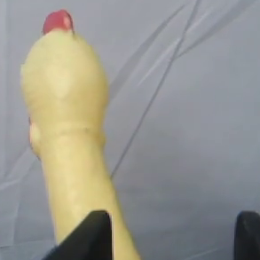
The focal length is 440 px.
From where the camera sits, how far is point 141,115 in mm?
345

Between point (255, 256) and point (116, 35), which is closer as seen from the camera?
point (255, 256)

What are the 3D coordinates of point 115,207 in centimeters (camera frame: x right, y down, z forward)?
(-0.6, 3.1, 17.5)

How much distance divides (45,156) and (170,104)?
174mm

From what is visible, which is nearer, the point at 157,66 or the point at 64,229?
the point at 64,229

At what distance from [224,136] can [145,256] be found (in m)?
0.149

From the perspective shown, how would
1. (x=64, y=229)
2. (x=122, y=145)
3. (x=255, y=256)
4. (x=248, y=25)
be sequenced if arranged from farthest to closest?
(x=122, y=145) > (x=248, y=25) > (x=64, y=229) > (x=255, y=256)

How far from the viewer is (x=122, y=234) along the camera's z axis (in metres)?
0.165

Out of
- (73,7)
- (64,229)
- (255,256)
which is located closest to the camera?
(255,256)

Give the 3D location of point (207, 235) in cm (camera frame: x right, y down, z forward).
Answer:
(7.9, 10.7, 43.9)

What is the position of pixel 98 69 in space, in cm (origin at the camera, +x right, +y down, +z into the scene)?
(-1.5, -2.8, 20.2)

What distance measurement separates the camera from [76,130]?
18.7 cm

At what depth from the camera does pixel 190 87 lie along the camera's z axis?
0.341 meters

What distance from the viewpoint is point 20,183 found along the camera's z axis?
35.4 centimetres

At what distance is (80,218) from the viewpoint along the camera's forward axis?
16.8 centimetres

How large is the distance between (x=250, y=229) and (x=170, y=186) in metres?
0.292

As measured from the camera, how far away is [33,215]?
14.75 inches

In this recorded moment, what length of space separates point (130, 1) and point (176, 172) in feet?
0.525

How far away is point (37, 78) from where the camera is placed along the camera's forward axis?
0.663 feet

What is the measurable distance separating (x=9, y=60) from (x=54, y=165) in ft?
0.448

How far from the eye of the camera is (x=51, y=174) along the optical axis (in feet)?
0.602

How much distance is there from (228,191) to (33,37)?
0.231 m
